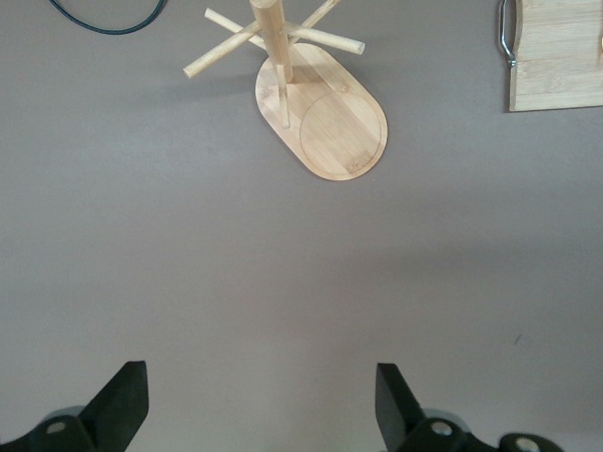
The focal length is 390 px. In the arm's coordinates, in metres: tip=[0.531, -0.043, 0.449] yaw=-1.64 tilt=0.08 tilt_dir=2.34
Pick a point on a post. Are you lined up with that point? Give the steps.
Post: at (278, 41)
Where the gripper would land: (294, 236)
Gap right in the image ≈ -0.003 m
Gap up in the image ≈ 0.218 m
Image right, in the arm's axes = (cos(yaw), sin(yaw)) = (cos(-1.64), sin(-1.64)) = (-0.069, -0.998)
Image up, in the arm's axes = (-sin(yaw), cos(yaw)) = (0.998, -0.069)
Move = gap right × image right + gap up × image up = -0.003 × (-0.069, -0.998) + 0.218 × (0.998, -0.069) = (0.218, -0.012) m
Goal = tip + move = (0.531, -0.043) + (0.218, -0.012) = (0.749, -0.055) m
Distance to move = √(0.218² + (-0.012)²) = 0.218 m
Lined up (within 0.02 m)? 0.218 ≥ 0.02, so no
